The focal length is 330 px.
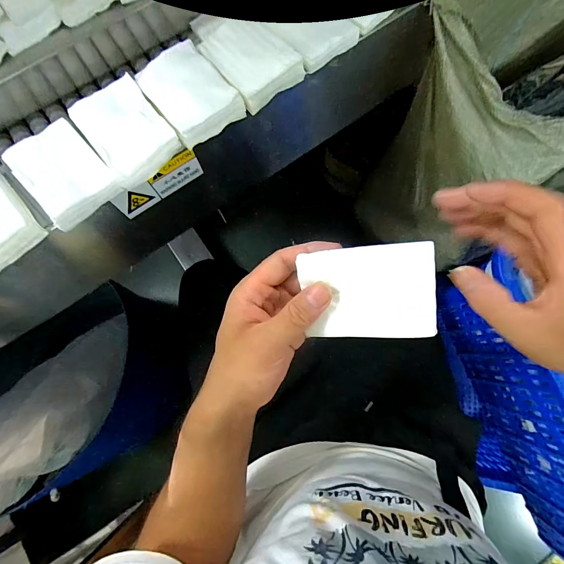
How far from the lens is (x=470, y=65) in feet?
1.390

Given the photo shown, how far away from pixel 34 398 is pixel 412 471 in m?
0.675

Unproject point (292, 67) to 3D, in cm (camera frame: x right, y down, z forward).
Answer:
(1.1, -22.1, 33.6)

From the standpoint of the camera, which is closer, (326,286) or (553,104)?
(326,286)

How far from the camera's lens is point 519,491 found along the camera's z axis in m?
0.720

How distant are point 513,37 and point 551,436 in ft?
2.418

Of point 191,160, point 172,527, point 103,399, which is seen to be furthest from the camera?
point 103,399

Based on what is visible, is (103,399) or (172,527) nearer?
(172,527)

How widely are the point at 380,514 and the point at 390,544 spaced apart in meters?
0.042

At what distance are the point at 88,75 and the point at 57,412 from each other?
577mm

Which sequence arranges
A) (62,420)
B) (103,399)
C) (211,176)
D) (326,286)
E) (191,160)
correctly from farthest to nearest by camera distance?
(211,176)
(103,399)
(62,420)
(191,160)
(326,286)

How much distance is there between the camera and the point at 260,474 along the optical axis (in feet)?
1.464

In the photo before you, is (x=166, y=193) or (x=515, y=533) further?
(x=515, y=533)

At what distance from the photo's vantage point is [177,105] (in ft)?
1.084

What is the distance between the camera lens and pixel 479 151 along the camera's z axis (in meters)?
0.491

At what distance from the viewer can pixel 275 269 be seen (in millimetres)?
269

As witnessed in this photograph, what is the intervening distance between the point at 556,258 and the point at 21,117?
23.67 inches

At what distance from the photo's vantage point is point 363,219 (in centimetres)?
87.1

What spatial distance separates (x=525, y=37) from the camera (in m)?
0.624

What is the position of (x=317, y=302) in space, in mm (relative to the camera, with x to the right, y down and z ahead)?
(27, 16, 252)

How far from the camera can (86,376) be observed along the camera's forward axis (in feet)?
2.380

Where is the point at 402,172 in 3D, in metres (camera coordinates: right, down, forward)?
(0.235, -0.213, 0.638)

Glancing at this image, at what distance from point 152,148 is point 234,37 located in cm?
15.8
